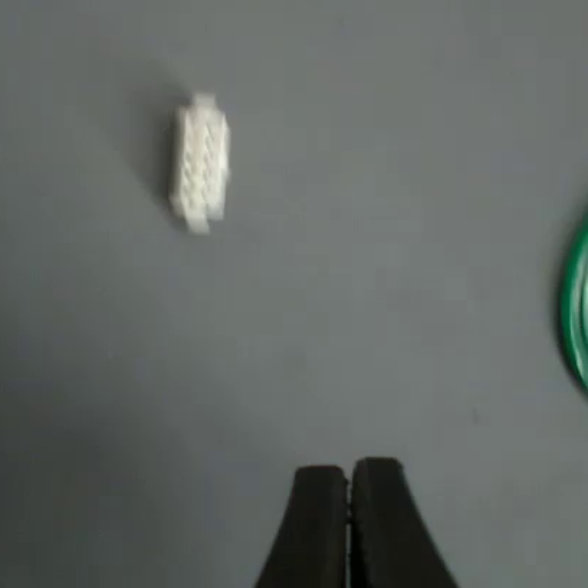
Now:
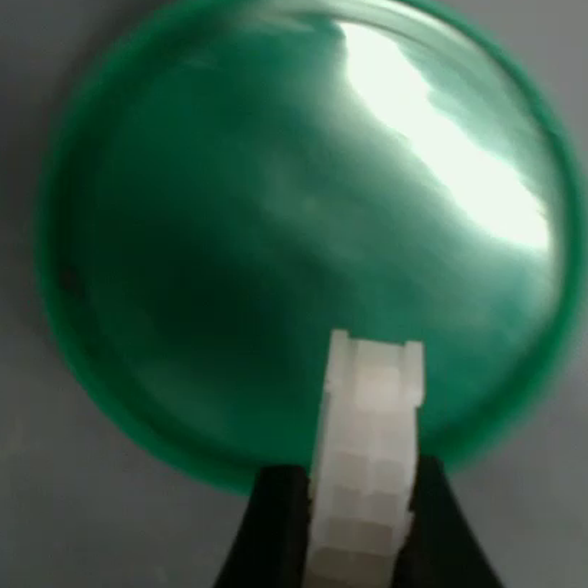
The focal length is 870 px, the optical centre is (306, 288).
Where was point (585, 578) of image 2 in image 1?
out of view
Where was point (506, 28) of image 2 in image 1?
out of view
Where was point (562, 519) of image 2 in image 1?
out of view
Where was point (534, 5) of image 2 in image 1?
out of view
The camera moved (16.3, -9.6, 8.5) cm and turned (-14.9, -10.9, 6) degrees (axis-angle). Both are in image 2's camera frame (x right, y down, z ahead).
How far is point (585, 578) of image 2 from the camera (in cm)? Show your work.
In image 1: out of view, so can't triangulate
Depth by eye ~ 18.0 cm
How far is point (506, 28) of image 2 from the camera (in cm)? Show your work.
In image 1: out of view, so can't triangulate
Depth by eye ~ 13.6 cm
